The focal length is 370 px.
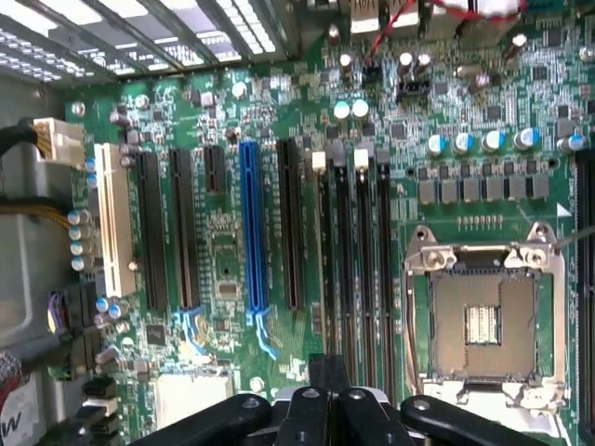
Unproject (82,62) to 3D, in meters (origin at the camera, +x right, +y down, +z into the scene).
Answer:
(-0.110, -0.085, 0.186)

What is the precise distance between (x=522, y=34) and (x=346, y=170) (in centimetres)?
10.7

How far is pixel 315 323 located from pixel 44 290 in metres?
0.156

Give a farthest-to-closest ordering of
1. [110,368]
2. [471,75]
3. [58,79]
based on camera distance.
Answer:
1. [110,368]
2. [58,79]
3. [471,75]

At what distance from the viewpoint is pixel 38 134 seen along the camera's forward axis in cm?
18.5

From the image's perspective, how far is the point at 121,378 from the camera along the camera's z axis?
0.737 feet

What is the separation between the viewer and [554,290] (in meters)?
0.179

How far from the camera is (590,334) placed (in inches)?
6.93

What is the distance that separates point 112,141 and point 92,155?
16 millimetres

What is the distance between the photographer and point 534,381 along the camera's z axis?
7.13 inches

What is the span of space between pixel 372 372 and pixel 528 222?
110 mm

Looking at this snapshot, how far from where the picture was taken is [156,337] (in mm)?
219

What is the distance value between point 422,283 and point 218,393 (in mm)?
128

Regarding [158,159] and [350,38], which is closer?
[350,38]

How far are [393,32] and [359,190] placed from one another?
3.10 inches

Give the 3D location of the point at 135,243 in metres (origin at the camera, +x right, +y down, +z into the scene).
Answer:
(-0.095, 0.010, 0.216)

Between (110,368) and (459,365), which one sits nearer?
(459,365)

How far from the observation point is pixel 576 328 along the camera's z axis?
7.04 inches

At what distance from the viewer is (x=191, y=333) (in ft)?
0.657

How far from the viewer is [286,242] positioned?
195 millimetres

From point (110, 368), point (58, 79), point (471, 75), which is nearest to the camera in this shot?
point (471, 75)

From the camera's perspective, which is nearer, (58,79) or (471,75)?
(471,75)

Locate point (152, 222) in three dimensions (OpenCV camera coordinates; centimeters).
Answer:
(-8.2, -0.3, 20.8)
